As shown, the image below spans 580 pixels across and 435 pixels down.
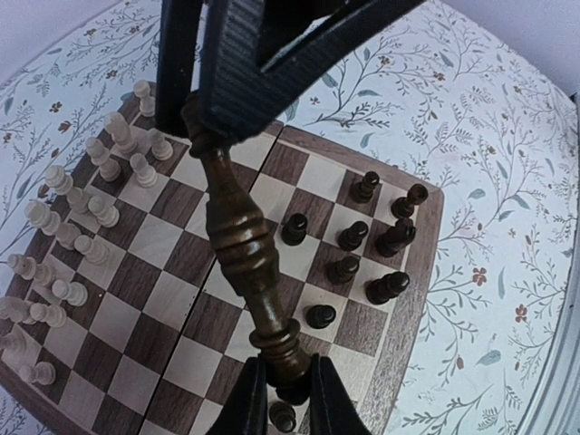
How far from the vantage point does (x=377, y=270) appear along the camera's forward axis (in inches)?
7.91

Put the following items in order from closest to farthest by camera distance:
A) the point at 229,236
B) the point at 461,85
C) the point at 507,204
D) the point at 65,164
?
1. the point at 229,236
2. the point at 65,164
3. the point at 507,204
4. the point at 461,85

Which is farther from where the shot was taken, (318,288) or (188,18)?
(318,288)

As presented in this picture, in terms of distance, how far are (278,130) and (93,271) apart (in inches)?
6.78

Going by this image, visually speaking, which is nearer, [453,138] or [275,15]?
[275,15]

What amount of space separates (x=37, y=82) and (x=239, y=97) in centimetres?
39.2

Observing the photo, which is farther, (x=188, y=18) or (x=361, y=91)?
(x=361, y=91)

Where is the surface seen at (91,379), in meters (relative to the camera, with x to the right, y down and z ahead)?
(-0.126, 0.107, 0.151)

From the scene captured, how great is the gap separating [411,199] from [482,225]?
11.7cm

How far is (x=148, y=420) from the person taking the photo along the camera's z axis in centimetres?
14.7

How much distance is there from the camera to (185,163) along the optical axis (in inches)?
8.59

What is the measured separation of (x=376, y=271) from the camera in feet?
0.658

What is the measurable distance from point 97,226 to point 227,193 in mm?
162

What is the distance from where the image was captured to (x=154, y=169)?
0.207 meters

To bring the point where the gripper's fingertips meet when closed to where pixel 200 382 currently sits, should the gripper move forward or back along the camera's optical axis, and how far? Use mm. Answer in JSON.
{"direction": "forward", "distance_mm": 67}

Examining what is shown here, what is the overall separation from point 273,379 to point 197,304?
0.115 metres

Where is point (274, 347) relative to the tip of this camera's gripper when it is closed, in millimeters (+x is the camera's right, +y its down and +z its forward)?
(-4, -14, -11)

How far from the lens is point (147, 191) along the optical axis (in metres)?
0.206

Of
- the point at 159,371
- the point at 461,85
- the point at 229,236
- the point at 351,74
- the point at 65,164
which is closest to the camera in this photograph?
the point at 229,236

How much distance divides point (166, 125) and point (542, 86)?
59.7 centimetres

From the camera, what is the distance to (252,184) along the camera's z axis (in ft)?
0.711

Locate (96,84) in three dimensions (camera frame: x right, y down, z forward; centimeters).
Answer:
(-21.2, -14.2, 27.7)

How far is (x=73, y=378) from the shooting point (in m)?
0.149

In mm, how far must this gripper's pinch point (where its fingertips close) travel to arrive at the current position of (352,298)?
107

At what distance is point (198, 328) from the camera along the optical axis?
0.571 ft

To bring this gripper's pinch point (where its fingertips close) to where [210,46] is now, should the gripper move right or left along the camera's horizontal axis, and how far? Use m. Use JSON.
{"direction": "left", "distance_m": 0.017}

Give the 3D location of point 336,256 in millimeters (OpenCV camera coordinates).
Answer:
(32, 29, 202)
